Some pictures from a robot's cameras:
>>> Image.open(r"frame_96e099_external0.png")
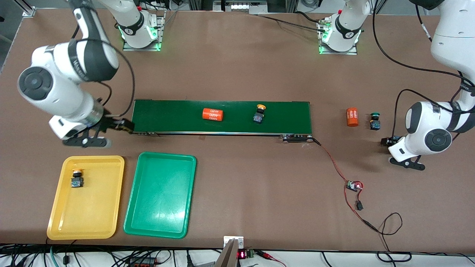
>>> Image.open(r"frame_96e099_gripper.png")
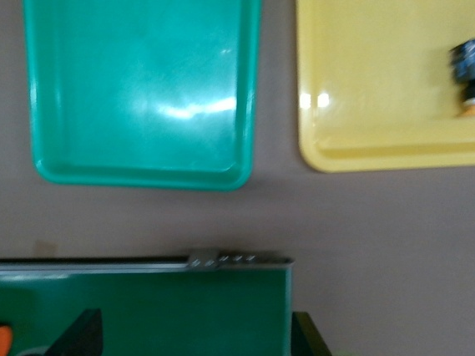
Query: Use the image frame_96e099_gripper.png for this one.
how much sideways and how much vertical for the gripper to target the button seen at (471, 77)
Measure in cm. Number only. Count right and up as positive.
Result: [+27.9, +17.1]
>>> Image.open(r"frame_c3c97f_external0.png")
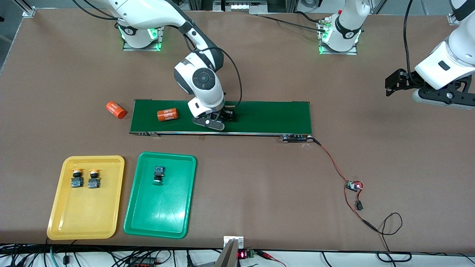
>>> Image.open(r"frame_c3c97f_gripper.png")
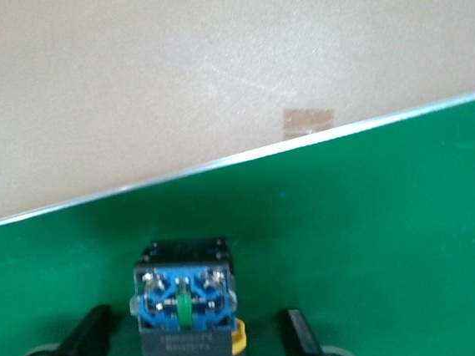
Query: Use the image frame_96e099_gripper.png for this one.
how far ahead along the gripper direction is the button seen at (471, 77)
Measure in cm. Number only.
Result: 19.5
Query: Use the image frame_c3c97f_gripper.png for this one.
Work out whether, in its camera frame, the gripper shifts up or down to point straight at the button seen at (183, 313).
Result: up
